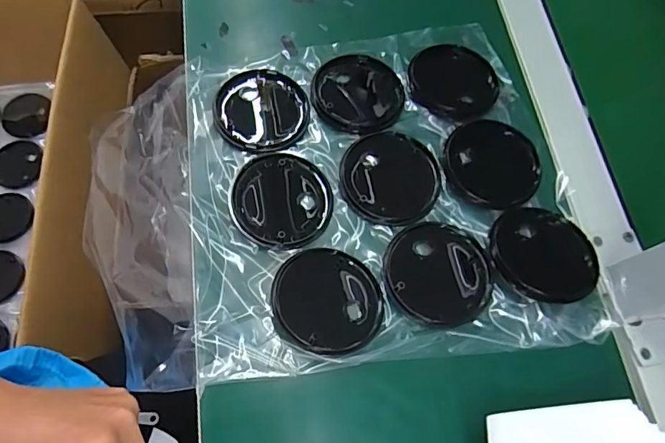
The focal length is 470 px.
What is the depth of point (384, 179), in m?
0.358
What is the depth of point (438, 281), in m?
0.338
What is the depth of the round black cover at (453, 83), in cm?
40.1
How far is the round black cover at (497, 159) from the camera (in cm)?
35.9
